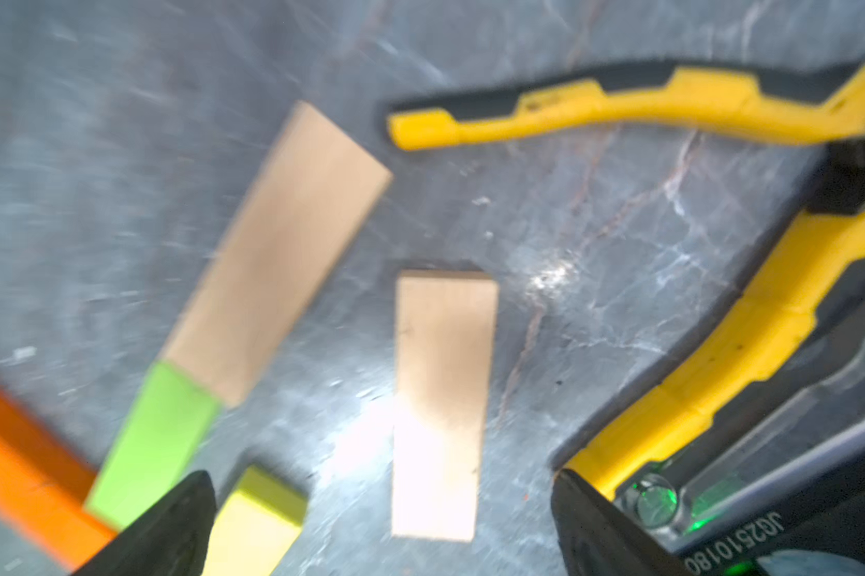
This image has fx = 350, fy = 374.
Relative to the gripper, how far over to the left or right is the light green block near (173, 410)? No need to be exact.
=> Left: 8 centimetres.
left or right to line up w/ the yellow block near (260, 520)?
=> Left.
On the wrist camera, does the arm need to shift up or down to be pointed dead at the yellow block near (260, 520)?
=> Down.
If the end effector travels 6 centimetres straight along where it's pointed, does it stop short of the light green block near (173, 410)?
=> No.
